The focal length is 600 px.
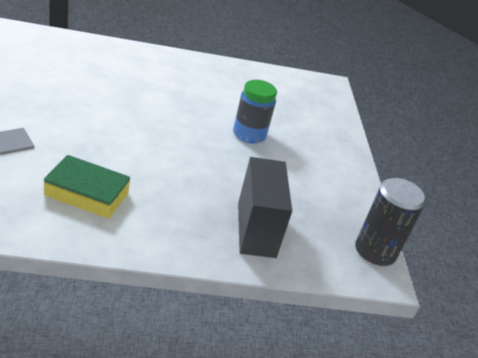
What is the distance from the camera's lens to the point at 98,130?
1009 mm

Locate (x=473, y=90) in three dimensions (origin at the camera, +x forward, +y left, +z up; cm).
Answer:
(340.2, -133.3, 50.4)

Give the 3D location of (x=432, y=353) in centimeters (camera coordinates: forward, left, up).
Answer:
(185.9, -60.1, -54.5)

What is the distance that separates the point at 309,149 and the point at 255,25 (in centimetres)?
256.9

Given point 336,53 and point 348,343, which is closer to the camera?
point 348,343

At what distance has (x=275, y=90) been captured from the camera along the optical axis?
1.025m

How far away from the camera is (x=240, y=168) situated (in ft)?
3.293

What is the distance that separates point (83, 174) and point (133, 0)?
2.816m

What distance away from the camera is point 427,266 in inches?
85.38

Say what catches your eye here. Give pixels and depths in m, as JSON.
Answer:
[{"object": "box", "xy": [264, 207], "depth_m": 0.792}, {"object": "sponge", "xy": [87, 186], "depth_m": 0.847}]

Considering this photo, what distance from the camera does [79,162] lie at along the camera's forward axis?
2.896 ft

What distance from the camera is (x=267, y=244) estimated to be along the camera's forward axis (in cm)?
83.5

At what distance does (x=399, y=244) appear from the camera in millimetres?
854

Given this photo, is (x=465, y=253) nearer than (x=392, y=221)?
No

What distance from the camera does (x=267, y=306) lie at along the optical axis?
187.9 centimetres

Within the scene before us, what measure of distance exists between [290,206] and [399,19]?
3582 mm

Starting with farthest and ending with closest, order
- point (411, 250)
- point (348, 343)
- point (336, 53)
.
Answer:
point (336, 53)
point (411, 250)
point (348, 343)

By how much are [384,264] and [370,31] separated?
3158mm
